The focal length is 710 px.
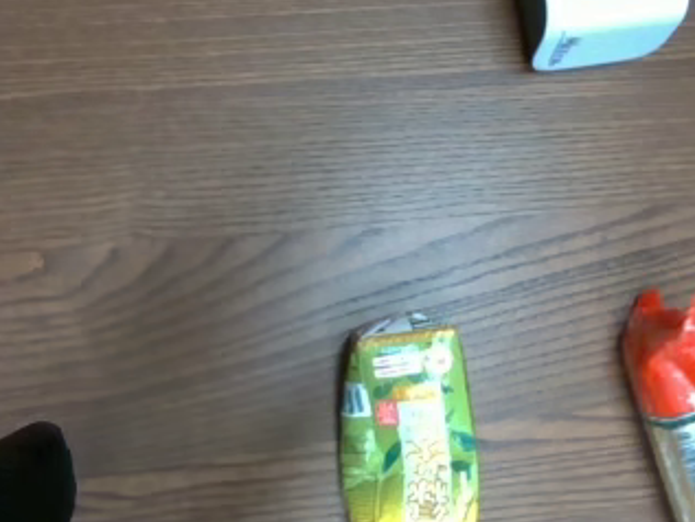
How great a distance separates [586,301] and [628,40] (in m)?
0.160

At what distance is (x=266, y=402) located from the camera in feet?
1.352

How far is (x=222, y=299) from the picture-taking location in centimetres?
41.5

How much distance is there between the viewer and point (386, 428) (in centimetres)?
38.2

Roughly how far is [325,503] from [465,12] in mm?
304

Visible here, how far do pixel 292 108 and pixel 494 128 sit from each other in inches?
4.85

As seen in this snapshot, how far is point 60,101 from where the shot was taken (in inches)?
16.53

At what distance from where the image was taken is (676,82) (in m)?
0.437

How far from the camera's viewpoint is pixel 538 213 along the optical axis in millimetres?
427

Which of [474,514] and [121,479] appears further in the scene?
[121,479]

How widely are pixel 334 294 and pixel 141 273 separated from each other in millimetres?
108

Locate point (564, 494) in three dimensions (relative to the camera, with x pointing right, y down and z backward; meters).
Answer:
(0.128, 0.137, -0.415)

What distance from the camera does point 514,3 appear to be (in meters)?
0.436

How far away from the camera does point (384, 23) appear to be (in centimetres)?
43.2

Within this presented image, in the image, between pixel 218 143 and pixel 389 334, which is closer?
pixel 389 334

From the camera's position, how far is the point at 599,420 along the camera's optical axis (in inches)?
16.50

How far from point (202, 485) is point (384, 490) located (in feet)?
0.331

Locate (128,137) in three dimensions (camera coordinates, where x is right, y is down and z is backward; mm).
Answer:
(-123, -71, -420)

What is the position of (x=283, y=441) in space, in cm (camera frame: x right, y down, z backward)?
(-3.4, 10.0, -41.1)

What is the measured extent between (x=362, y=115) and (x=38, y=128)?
0.182m
